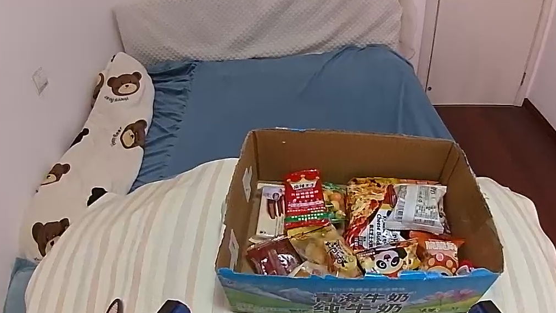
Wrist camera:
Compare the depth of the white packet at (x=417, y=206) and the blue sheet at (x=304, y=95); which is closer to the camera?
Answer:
The white packet.
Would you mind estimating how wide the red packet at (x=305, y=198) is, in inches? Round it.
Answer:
2in.
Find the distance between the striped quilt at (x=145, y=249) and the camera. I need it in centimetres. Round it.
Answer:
46cm.
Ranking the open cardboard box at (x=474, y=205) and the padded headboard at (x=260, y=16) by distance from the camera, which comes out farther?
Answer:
The padded headboard.
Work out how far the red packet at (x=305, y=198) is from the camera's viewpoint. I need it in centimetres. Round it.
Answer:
49cm.
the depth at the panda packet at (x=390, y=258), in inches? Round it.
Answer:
17in.
